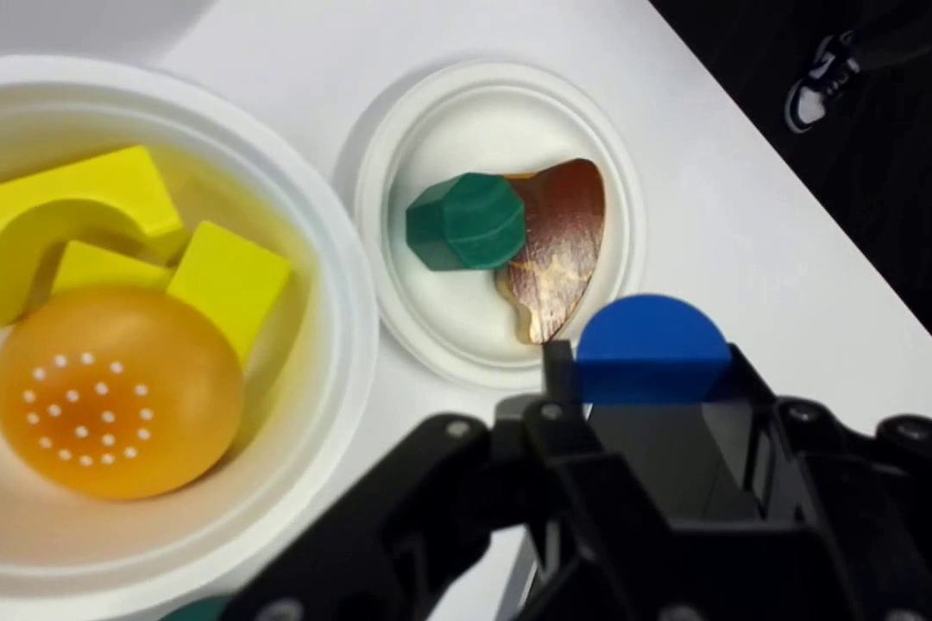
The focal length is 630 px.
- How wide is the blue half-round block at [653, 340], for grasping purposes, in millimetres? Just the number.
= 39
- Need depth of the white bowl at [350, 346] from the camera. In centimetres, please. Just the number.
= 21.7
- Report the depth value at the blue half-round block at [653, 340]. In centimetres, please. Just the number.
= 15.7
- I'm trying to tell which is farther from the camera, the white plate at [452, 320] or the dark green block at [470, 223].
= white plate
